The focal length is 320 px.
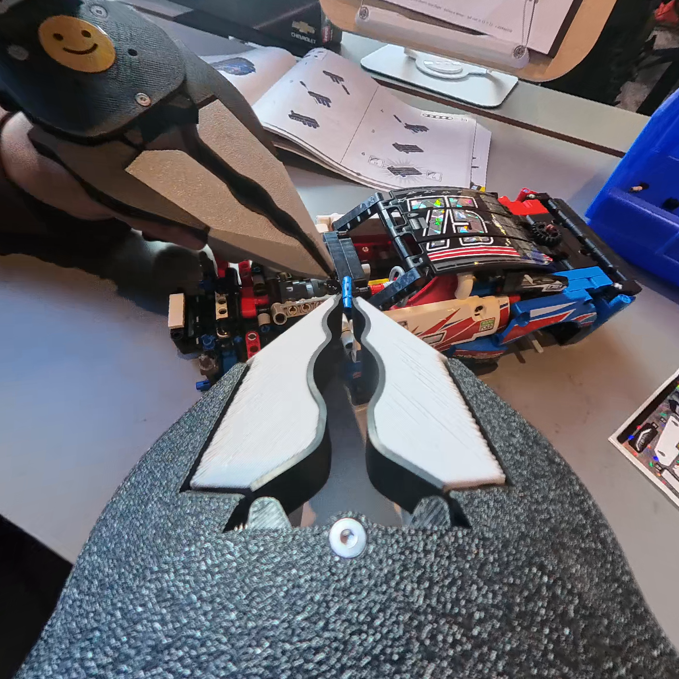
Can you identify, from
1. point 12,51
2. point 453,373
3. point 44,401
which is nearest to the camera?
point 453,373

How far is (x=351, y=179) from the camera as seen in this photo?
1.054ft

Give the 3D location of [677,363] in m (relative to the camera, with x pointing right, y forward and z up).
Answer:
(0.247, 0.224, -0.017)

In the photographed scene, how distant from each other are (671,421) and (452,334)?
0.528 ft

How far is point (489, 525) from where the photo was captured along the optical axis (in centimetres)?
5.7

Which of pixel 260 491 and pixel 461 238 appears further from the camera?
pixel 461 238

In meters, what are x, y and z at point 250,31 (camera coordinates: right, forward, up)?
(-0.147, 0.529, 0.516)

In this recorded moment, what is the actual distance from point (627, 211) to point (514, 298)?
0.540ft

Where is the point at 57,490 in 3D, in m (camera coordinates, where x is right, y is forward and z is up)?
(-0.136, 0.163, -0.073)

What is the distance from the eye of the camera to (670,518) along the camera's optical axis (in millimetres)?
169

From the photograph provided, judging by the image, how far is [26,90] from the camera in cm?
12.8

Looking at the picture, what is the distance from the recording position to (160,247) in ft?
0.83

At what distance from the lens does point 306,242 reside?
168mm

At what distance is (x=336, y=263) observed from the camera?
0.605 ft

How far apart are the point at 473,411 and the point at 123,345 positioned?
0.21 m

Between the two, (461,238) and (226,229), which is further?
(461,238)

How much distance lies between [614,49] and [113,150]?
6.616 ft

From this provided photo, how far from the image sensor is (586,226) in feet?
0.74

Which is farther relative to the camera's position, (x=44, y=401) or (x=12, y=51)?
(x=44, y=401)

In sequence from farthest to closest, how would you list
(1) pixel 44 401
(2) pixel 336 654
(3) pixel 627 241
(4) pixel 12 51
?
(3) pixel 627 241
(1) pixel 44 401
(4) pixel 12 51
(2) pixel 336 654

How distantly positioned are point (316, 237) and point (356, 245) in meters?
0.05

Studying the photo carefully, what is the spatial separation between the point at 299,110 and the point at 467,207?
0.23 meters

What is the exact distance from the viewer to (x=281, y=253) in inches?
6.46
